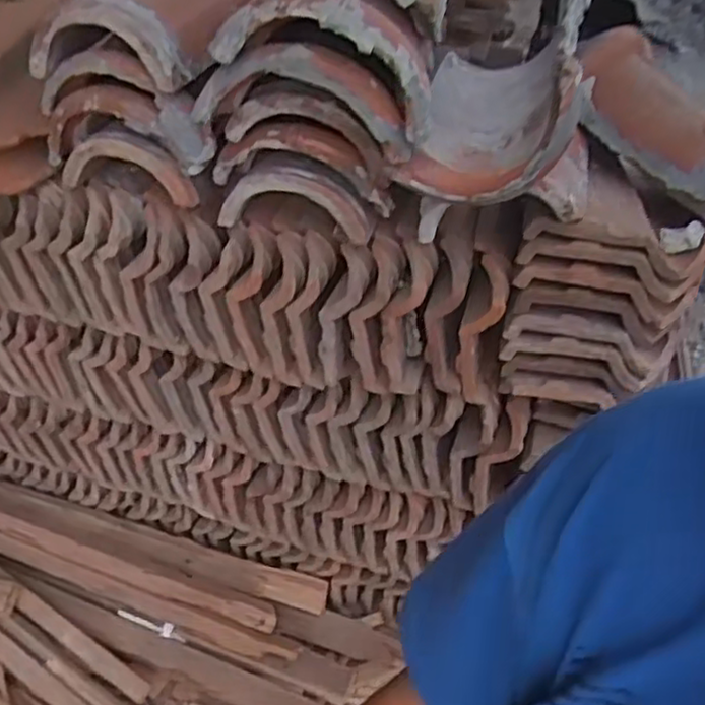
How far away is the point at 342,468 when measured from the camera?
1.22 meters

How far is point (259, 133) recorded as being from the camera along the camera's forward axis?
0.86 metres

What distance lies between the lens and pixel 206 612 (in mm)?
1419

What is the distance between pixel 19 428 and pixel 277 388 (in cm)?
60.9

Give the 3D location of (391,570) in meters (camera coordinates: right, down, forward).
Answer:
(0.071, 0.393, 1.351)

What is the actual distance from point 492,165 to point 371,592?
0.94m

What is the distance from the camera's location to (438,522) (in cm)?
124.4

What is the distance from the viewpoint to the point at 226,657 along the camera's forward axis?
1403 mm

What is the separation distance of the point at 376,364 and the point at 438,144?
1.012ft

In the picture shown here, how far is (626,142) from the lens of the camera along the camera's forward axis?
95.4 centimetres

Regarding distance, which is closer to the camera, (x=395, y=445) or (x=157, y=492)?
(x=395, y=445)

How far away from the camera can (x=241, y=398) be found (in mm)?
1163

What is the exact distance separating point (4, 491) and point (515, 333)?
44.80 inches

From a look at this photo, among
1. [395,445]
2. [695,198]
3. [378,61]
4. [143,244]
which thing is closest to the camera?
[378,61]

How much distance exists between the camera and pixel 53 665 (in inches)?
54.64

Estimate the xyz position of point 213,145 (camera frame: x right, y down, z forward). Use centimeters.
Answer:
(-16.4, -24.5, 88.7)

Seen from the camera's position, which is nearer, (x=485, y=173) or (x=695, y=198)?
(x=485, y=173)

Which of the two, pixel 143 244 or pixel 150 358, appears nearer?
pixel 143 244

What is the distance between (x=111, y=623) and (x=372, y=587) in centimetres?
50.1

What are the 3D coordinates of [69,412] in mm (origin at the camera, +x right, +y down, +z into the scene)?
(-507, 108, 1340)

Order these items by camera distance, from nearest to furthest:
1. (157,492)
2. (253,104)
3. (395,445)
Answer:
(253,104)
(395,445)
(157,492)

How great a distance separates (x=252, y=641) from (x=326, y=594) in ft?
0.53

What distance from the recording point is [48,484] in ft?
5.20
